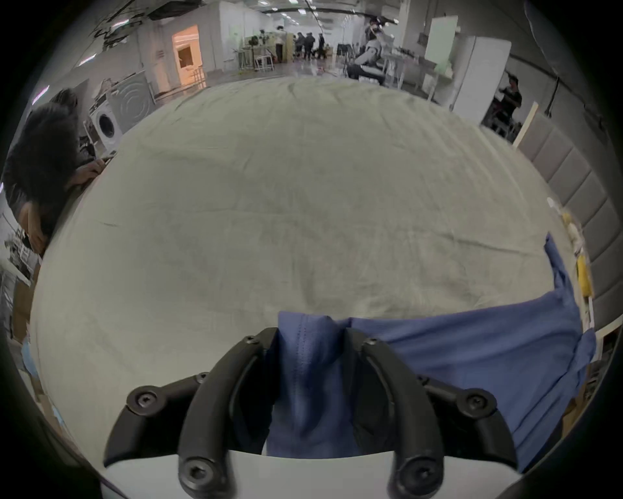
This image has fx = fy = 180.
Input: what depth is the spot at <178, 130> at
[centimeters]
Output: 24
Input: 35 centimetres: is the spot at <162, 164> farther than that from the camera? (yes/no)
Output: No
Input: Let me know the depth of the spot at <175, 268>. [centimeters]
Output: 11
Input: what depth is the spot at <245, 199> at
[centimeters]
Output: 15
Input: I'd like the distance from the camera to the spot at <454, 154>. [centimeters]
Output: 23
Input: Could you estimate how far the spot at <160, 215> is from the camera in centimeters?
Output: 14
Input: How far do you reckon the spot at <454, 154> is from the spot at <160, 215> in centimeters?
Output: 42
